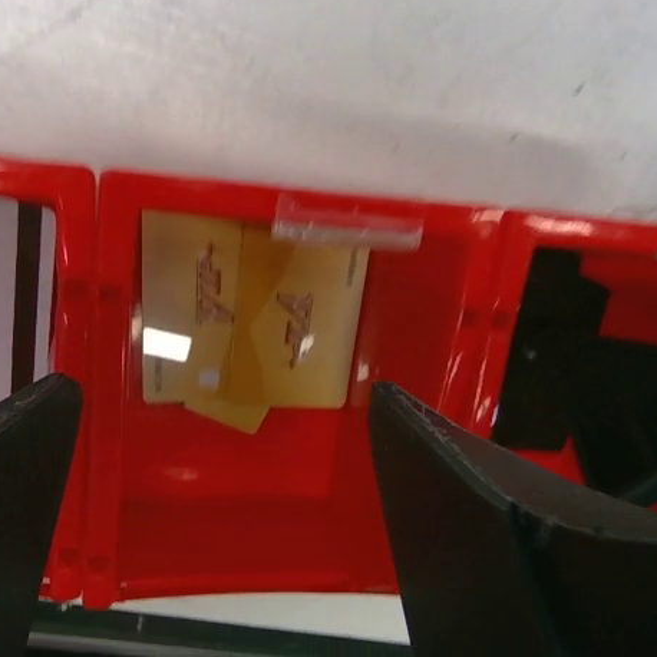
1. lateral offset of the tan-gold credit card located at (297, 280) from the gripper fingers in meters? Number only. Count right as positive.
0.028
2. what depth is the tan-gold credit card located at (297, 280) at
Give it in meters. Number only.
0.264
